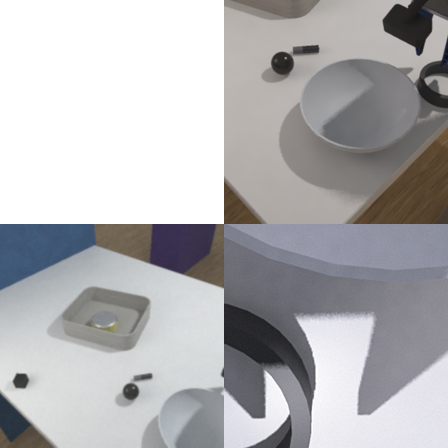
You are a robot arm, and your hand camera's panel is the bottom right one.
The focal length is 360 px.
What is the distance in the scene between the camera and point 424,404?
0.166 metres

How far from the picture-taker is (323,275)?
0.478 feet

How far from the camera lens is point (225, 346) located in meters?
0.153

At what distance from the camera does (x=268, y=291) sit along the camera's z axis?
0.481ft

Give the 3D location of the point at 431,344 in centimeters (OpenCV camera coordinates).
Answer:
(4.2, 0.4, 15.7)

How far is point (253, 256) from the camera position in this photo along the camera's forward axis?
142 mm

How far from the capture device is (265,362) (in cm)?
13.0

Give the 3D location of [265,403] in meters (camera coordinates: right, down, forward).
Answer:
(-0.032, 0.031, 0.162)

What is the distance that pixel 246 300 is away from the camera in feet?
0.483

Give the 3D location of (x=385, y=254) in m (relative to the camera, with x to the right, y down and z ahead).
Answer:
(0.013, -0.022, 0.099)

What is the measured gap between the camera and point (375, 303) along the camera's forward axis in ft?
0.493

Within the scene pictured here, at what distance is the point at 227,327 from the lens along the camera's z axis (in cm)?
12.6
